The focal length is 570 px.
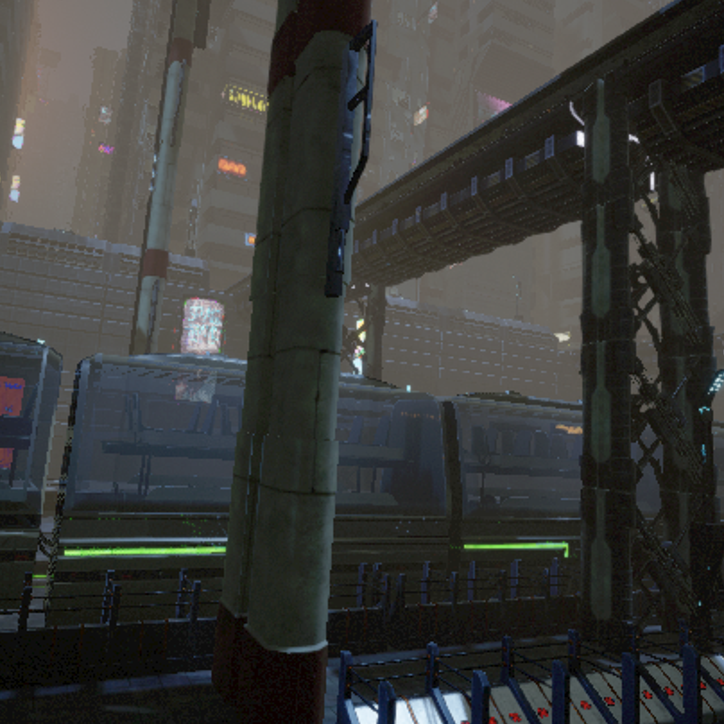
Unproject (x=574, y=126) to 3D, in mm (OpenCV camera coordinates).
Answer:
(4932, -5592, 13927)

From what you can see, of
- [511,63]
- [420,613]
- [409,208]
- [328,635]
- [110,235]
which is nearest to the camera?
[328,635]

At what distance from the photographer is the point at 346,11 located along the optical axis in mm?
7716

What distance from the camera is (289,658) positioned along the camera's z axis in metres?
6.65

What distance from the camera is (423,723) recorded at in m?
6.78

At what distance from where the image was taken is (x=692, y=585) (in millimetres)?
12634

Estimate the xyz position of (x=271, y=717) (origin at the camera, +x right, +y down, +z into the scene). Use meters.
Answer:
(-1.06, 4.03, 6.59)

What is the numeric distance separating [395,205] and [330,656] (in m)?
14.5

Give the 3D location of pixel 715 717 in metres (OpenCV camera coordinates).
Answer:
(4.88, 4.95, 8.76)

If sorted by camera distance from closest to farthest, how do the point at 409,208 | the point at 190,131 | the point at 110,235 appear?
the point at 409,208 → the point at 110,235 → the point at 190,131

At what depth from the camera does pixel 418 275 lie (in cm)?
2343

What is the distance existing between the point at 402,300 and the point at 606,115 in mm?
30764

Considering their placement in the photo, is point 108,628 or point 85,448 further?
point 85,448

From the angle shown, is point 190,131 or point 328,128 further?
point 190,131

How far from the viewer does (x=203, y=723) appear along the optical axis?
23.8 feet

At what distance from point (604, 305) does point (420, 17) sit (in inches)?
2380

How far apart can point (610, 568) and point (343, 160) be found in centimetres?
938

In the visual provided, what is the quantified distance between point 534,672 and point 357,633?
3046 millimetres

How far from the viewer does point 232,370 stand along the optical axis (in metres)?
11.9

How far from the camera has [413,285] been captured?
193 ft

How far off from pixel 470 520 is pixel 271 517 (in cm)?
736

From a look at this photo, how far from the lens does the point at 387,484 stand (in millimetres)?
15119

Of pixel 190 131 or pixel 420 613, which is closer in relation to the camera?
pixel 420 613
